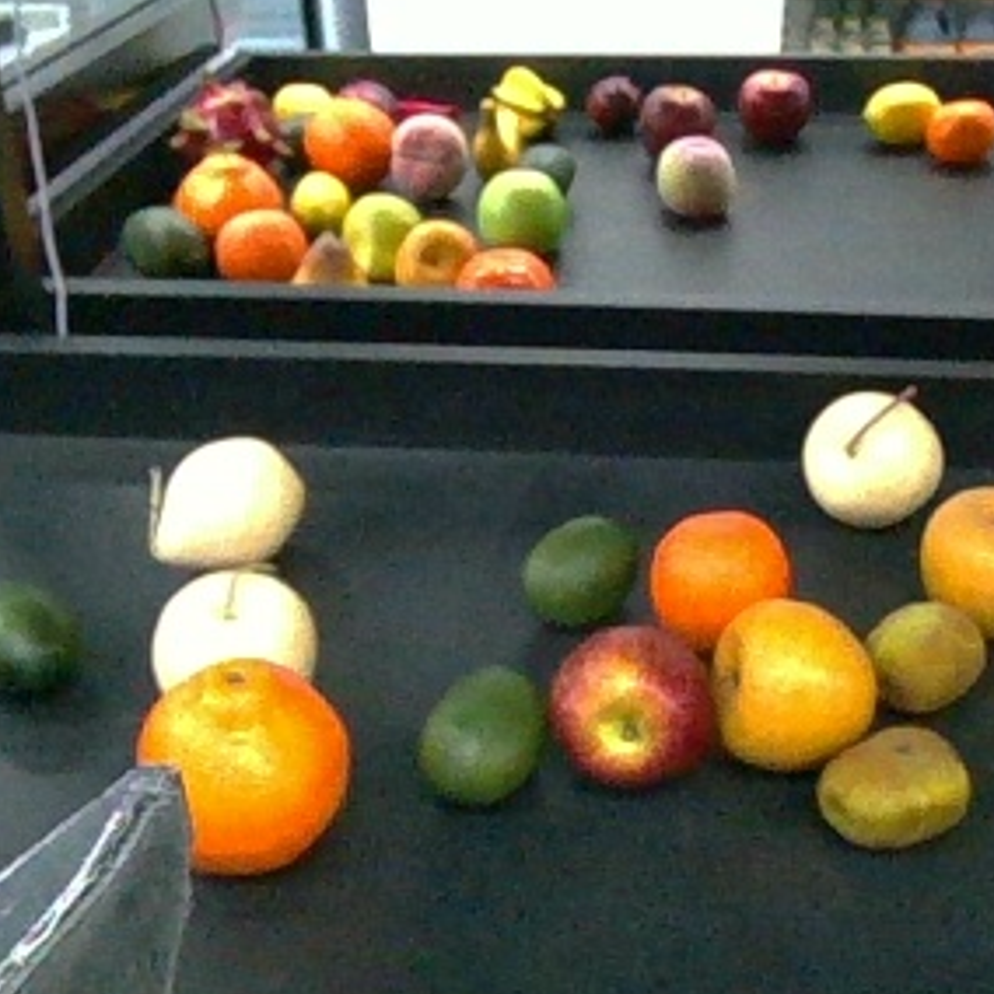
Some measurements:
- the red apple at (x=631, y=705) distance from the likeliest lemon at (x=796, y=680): 82 millimeters.
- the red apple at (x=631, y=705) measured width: 79 millimeters.
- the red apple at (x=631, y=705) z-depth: 690 millimeters.
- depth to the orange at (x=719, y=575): 768 millimeters.
